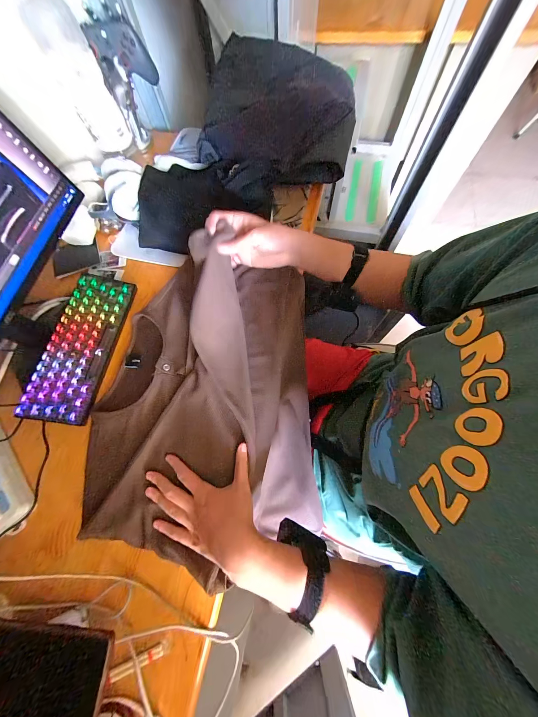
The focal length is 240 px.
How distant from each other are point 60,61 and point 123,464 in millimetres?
715

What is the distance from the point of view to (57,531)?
1.126 feet

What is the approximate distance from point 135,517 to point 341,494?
382 mm

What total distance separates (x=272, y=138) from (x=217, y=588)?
3.016 ft

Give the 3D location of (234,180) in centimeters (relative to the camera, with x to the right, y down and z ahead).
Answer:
(-7.8, -40.4, 53.9)

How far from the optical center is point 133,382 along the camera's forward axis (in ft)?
1.458

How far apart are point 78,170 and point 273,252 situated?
0.574 m

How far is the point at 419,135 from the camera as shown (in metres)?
1.108

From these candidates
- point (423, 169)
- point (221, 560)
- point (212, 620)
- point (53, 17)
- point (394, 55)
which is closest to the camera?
point (221, 560)

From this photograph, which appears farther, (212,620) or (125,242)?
(125,242)

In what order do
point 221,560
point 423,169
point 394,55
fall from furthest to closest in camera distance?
point 394,55
point 423,169
point 221,560

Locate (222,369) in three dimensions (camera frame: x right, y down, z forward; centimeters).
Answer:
(-8.0, 2.0, 41.3)

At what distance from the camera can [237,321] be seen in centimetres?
42.1

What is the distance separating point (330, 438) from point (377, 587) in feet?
0.911

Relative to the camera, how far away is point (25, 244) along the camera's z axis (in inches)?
15.55

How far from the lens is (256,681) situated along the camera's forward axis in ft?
2.749

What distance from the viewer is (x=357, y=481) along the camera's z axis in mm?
457

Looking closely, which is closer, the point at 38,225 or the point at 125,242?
the point at 38,225

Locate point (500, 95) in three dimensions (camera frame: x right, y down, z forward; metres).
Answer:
(0.885, -1.003, 0.905)

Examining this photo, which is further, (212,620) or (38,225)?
(38,225)

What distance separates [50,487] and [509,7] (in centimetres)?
117.8

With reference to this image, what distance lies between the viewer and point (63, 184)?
438 millimetres

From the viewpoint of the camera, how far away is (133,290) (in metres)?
0.498
